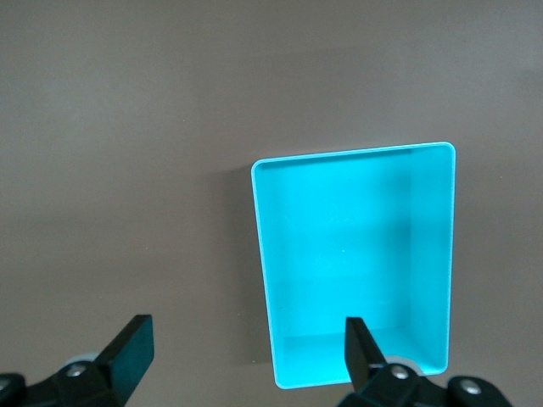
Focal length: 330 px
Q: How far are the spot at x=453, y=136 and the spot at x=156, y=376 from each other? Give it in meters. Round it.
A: 0.62
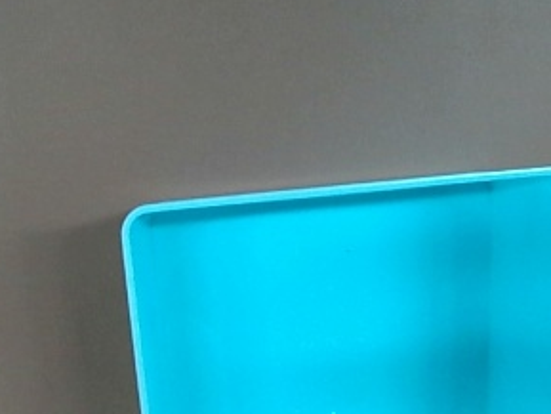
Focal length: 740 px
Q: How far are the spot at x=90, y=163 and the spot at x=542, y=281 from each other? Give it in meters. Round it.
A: 0.28
